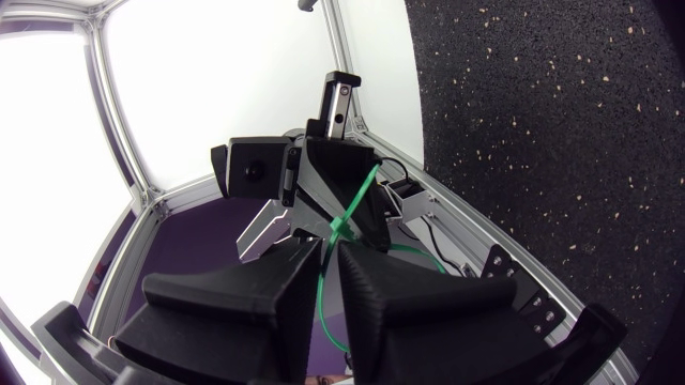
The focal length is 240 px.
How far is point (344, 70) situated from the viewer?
682mm

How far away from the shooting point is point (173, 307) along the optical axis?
34 mm

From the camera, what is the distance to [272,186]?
18.7 cm

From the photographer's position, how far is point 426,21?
291 mm

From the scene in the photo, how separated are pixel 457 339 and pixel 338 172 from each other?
0.130 metres

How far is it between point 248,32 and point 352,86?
61.6 cm

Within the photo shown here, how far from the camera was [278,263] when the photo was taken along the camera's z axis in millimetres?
62

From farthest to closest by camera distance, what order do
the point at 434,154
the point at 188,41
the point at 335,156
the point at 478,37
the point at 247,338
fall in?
the point at 188,41 → the point at 434,154 → the point at 478,37 → the point at 335,156 → the point at 247,338

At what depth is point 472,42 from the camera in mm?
230

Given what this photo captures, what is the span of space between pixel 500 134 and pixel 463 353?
11.77 inches

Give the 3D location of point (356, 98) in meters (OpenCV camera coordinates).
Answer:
(0.076, -0.255, 0.730)

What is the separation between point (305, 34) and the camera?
634 millimetres

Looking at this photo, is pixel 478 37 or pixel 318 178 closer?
pixel 318 178

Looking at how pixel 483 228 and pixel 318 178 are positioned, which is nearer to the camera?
pixel 318 178

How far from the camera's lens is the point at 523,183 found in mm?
230

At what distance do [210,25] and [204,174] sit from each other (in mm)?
481

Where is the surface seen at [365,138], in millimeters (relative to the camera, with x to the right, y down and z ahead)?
(95, -121, 694)

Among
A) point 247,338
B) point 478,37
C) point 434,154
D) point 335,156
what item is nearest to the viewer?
point 247,338

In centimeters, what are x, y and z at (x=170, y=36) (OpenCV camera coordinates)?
(-48.0, -42.7, 51.0)

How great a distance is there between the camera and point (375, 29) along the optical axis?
1.524ft

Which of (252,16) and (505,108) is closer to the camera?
(505,108)

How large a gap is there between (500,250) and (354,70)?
0.606m

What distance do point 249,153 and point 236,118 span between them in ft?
1.926
